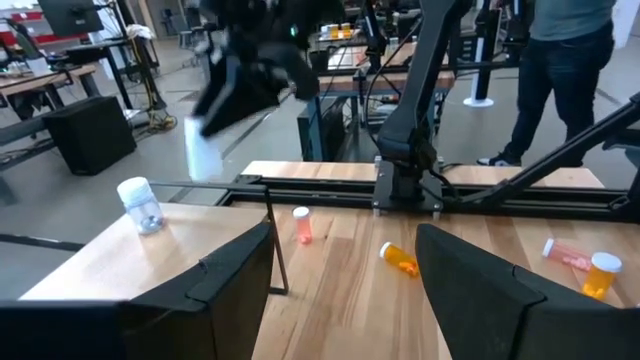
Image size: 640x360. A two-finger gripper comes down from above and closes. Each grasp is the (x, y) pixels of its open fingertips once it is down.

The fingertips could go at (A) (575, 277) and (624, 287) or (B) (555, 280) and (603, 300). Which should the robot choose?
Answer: A

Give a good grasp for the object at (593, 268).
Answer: [[575, 268], [624, 288]]

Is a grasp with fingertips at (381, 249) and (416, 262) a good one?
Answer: Yes

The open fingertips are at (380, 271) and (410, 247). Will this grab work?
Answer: Yes

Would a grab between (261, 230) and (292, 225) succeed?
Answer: No

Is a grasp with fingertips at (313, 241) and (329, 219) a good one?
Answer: No

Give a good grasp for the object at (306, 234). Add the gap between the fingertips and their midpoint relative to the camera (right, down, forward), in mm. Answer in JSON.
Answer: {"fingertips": [[290, 228], [316, 223]], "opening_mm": 46, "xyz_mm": [-33, 75, 565]}

